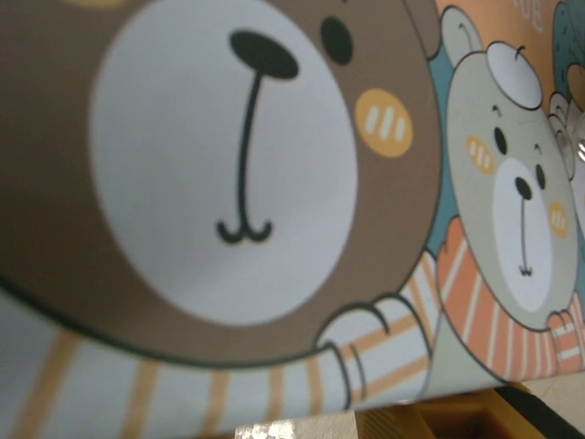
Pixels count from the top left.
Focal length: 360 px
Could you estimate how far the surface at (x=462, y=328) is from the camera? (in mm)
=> ~62 mm
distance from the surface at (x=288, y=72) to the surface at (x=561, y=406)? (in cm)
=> ~27.7 cm
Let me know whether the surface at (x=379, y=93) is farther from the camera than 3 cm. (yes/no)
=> Yes
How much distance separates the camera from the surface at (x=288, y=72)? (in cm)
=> ~5.3 cm
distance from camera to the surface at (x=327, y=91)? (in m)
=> ~0.056 m
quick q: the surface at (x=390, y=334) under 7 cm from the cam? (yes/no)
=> Yes
